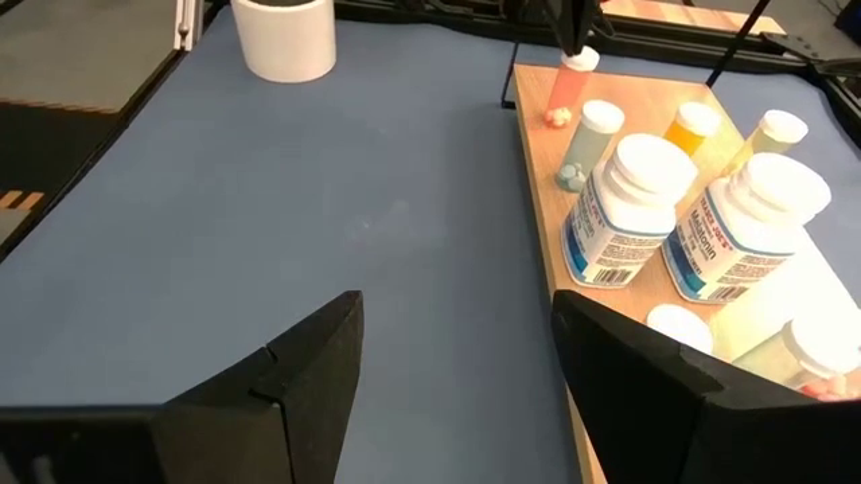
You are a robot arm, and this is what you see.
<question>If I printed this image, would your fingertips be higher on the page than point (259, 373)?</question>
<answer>yes</answer>
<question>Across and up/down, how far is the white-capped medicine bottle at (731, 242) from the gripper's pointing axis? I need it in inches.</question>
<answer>right: 5.9 inches, then down: 1.0 inches</answer>
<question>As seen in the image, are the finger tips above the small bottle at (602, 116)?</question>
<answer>no</answer>
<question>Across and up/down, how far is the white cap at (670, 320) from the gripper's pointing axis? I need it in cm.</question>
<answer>right: 9.2 centimeters, then down: 4.1 centimeters</answer>
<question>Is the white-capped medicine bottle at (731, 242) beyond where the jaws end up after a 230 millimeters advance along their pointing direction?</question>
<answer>no</answer>
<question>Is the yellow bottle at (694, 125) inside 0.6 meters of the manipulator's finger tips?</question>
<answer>yes</answer>
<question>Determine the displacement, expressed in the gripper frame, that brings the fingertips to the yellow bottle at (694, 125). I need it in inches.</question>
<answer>right: 6.3 inches, then up: 1.0 inches, then forward: 7.4 inches</answer>
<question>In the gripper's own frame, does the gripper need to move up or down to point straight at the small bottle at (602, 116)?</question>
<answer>up</answer>
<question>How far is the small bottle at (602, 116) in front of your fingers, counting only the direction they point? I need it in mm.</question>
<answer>185 millimeters</answer>
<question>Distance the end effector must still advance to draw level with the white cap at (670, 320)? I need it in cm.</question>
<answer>6.4 centimeters</answer>
